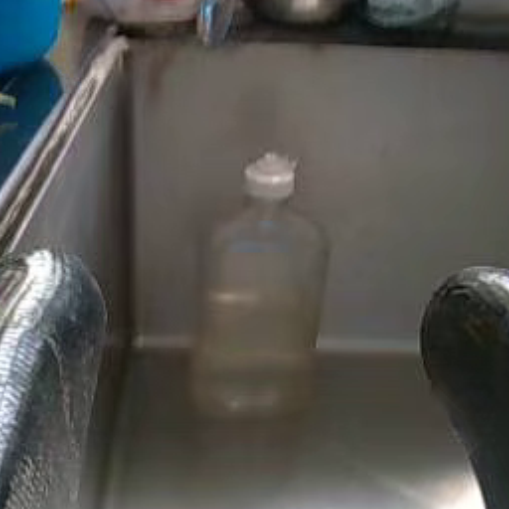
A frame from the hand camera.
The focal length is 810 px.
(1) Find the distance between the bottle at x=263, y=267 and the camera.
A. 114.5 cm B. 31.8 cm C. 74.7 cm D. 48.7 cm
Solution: D.
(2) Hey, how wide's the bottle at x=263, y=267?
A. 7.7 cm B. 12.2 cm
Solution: A.
